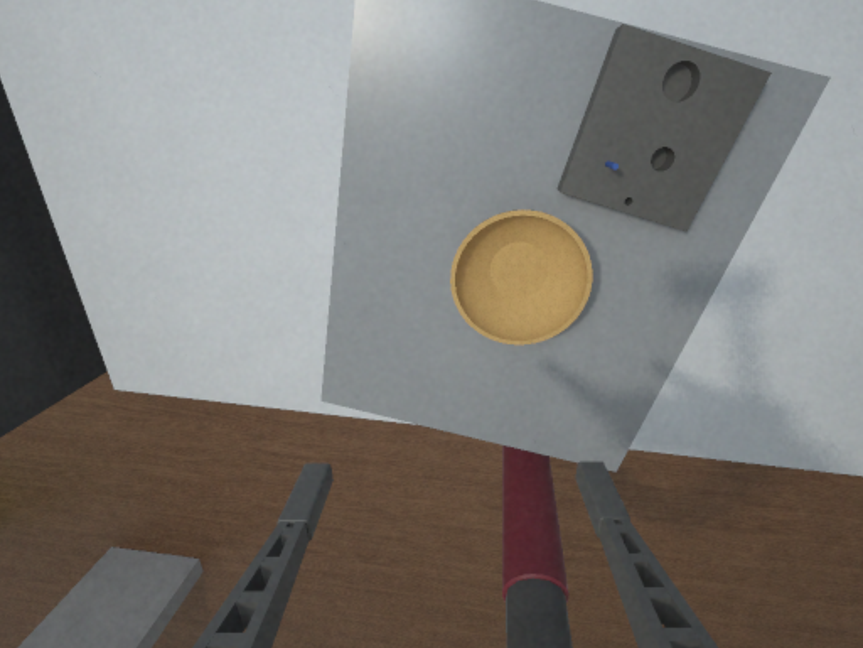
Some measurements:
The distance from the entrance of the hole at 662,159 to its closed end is 18 millimetres.
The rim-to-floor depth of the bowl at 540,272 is 33 millimetres.
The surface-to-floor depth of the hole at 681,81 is 15 millimetres.
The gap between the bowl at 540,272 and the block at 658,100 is 19 millimetres.
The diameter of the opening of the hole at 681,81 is 25 millimetres.
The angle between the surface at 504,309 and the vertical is 55 deg.
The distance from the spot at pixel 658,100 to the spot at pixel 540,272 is 153 millimetres.
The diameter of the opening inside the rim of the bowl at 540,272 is 110 millimetres.
